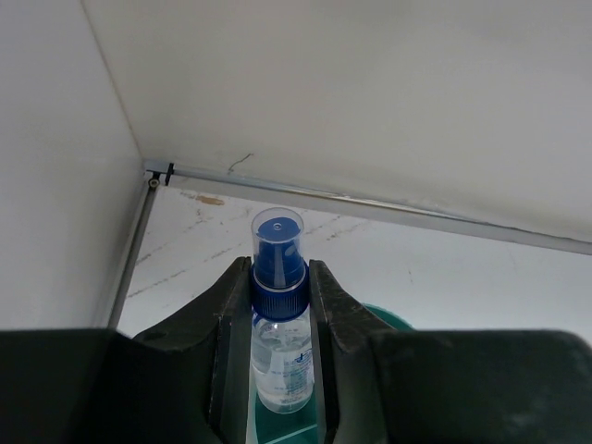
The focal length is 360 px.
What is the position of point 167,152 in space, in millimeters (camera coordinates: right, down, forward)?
(-153, -88, 421)

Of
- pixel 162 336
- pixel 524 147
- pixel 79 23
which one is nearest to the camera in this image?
pixel 162 336

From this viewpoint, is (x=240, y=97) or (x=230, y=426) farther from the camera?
(x=240, y=97)

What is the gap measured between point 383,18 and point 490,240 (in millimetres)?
323

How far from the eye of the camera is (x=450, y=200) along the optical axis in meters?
0.455

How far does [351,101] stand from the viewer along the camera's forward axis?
330 millimetres

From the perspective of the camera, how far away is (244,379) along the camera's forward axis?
10.6cm

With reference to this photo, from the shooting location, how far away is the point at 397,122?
0.348 meters

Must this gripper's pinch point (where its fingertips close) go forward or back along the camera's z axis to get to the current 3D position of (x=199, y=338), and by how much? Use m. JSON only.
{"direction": "back", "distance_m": 0.079}

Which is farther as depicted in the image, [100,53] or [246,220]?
[246,220]

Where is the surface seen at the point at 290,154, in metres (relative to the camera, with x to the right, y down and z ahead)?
(-0.009, -0.081, 0.407)

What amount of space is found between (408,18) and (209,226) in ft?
0.872

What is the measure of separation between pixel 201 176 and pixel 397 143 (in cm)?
23.1

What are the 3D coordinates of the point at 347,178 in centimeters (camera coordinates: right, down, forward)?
(5.8, -5.9, 43.4)

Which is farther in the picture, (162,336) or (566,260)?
(566,260)

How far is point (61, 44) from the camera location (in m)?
0.245

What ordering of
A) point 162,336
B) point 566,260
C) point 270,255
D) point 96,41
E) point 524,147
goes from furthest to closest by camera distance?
point 566,260, point 524,147, point 96,41, point 270,255, point 162,336

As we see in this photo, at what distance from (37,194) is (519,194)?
479mm

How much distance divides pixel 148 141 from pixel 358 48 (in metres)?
0.254

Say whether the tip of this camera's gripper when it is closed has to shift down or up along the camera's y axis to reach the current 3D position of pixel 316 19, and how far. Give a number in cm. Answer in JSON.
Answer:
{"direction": "up", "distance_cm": 16.9}

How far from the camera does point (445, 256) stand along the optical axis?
0.436m

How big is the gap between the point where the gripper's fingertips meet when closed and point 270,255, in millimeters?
35

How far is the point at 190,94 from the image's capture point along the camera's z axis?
34.1 cm

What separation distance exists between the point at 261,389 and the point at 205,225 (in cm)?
24.9

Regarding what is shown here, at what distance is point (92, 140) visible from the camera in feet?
1.012

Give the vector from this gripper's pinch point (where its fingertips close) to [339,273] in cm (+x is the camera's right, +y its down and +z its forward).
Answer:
(5.1, 3.4, 24.8)

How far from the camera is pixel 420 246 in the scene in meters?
0.437
